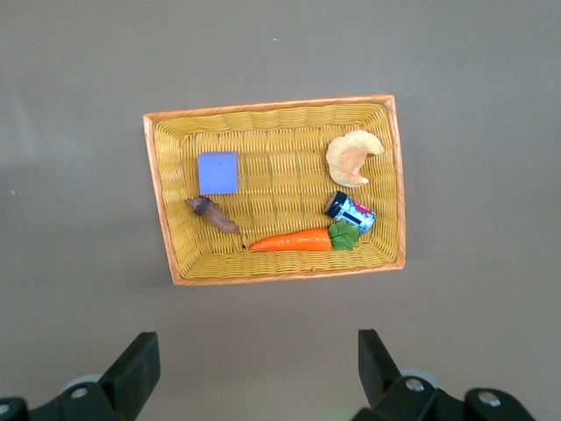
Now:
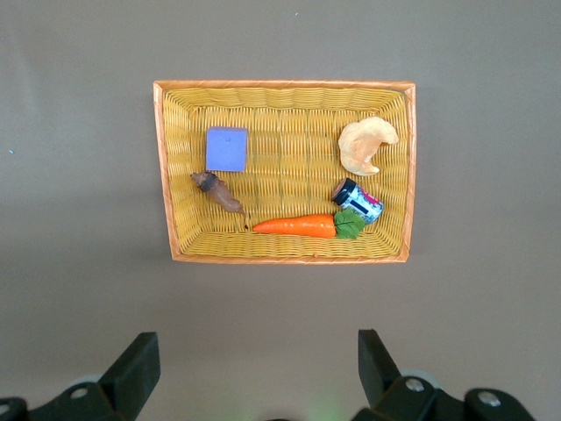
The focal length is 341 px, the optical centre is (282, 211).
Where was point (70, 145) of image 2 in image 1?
[68, 181]
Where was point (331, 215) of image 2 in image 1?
[326, 228]
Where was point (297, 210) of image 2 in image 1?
[292, 226]
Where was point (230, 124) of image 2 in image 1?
[220, 149]
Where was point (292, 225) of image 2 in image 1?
[288, 241]
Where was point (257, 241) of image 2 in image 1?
[255, 260]
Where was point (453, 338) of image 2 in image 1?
[460, 341]
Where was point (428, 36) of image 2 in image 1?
[403, 49]
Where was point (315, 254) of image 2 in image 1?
[313, 268]
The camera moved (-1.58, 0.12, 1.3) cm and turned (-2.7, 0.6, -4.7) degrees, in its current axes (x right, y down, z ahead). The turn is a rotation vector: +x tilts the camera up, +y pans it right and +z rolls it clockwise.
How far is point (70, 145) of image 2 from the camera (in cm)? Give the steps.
In image 1: (68, 181)
Lens distortion: small
Corrected for the turn = (68, 181) rotated by (2.7, -0.6, 4.7) degrees = (65, 147)
Shift in x = 65 − 70 = -5 px, too small to triangulate
Estimated depth ≈ 58.3 cm
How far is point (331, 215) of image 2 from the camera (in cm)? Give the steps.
In image 1: (326, 228)
Lens distortion: small
Corrected for the turn = (326, 228) rotated by (2.7, -0.6, 4.7) degrees = (321, 215)
Shift in x = 321 − 331 = -10 px
Pixels from centre = 321 − 282 = 39 px
Depth = (focal length × move right − pixels from centre × move ahead) / shift = (341 × (-1.58) − 39 × 1.3) / (-10) = (-538.78 − 50.7) / (-10) = -589.48 / (-10) = 58.9 cm
